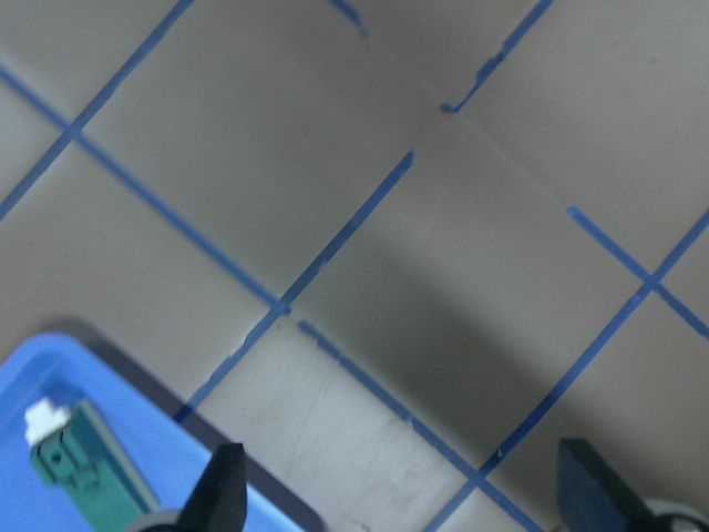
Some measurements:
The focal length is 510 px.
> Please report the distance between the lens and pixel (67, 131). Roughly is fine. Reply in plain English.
Pixel (67, 131) sits about 18 inches away.
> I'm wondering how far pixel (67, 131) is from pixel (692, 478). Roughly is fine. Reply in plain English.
Close to 26 inches.
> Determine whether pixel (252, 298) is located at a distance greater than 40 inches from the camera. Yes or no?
No
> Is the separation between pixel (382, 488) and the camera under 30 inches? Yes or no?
Yes
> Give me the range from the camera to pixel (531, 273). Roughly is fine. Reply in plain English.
18 inches, roughly.
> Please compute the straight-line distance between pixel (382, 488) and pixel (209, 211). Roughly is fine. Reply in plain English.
Somewhere around 12 inches.
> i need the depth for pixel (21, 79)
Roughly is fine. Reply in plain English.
It's 18 inches away.
